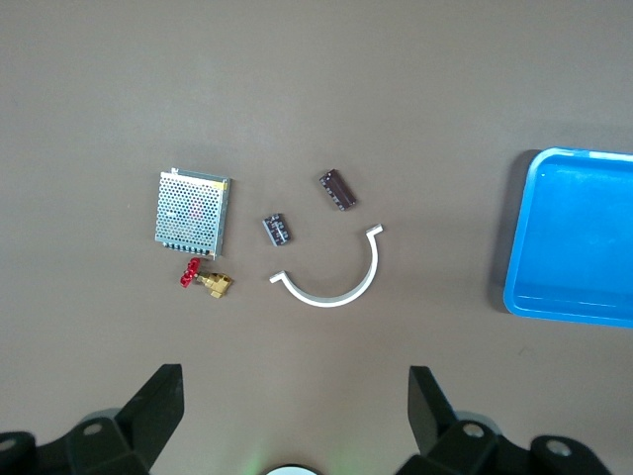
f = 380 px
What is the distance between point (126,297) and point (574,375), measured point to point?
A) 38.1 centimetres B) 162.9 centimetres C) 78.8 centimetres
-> C)
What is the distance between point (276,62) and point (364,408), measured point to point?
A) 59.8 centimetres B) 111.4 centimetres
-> A)
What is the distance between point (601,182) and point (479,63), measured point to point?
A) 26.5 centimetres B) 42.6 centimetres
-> A)
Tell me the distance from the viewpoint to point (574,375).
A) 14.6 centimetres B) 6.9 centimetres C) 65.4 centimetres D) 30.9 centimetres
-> C)
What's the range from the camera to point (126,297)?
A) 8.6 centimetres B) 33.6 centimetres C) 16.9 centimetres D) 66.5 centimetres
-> D)
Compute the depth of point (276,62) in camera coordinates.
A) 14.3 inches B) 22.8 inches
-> B)
